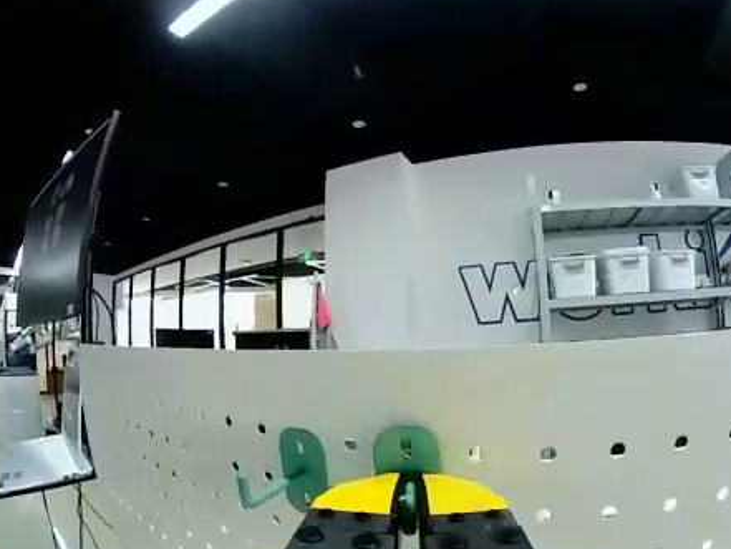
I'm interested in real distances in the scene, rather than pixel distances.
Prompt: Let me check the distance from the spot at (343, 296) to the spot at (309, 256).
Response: In the real scene, the spot at (343, 296) and the spot at (309, 256) are separated by 1.12 metres, point to point.

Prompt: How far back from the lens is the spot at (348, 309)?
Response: From where the picture was taken, the spot at (348, 309) is about 2.73 metres away.

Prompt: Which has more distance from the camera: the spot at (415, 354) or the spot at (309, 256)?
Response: In terms of distance to the camera, between the spot at (309, 256) and the spot at (415, 354) the larger belongs to the spot at (309, 256).

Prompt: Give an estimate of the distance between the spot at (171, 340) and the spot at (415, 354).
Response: In the real scene, the spot at (171, 340) and the spot at (415, 354) are separated by 3.17 metres, point to point.

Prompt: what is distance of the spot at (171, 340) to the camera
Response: By my estimate, the spot at (171, 340) is 2.72 metres from the camera.

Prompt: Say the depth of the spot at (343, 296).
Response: The distance between the lens and the spot at (343, 296) is 2.77 metres.

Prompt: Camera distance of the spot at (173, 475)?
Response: The z-distance from the camera to the spot at (173, 475) is 0.19 metres.

